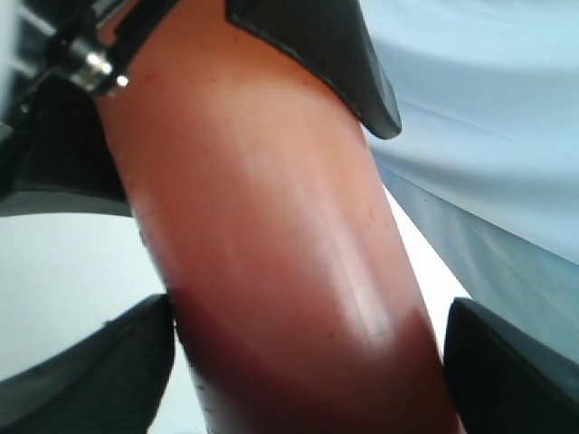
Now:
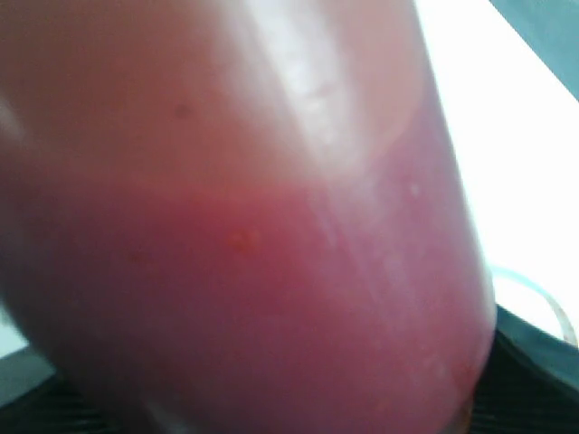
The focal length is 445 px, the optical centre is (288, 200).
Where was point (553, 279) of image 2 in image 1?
out of view
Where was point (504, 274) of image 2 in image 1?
out of view
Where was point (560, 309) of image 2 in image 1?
out of view
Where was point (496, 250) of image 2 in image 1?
out of view
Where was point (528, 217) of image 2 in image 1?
out of view
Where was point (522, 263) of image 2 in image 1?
out of view
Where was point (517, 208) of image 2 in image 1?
out of view
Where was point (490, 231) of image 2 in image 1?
out of view
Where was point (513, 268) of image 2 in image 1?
out of view
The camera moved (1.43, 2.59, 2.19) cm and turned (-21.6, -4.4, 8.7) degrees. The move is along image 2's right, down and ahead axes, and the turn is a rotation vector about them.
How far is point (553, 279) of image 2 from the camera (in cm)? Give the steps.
Same point in image 1: out of view, so can't triangulate
Depth by eye ~ 35.8 cm
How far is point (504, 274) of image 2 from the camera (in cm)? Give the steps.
Same point in image 1: out of view, so can't triangulate
Depth by eye ~ 34.6 cm
